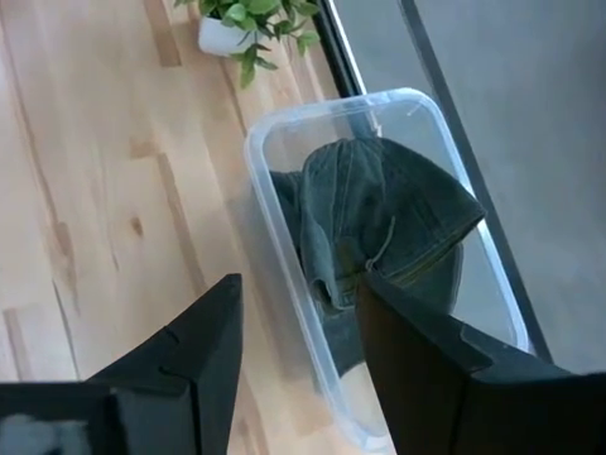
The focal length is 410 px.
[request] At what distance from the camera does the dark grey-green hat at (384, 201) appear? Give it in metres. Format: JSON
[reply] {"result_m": 0.380}
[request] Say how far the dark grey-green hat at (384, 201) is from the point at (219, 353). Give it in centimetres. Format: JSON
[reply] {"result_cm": 32.7}
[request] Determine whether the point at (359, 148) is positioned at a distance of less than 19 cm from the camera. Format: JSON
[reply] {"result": false}
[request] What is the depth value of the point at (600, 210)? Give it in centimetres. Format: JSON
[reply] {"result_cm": 199.3}
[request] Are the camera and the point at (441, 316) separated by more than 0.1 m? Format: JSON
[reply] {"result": false}
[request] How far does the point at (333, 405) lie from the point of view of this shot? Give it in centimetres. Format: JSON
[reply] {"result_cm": 30.0}
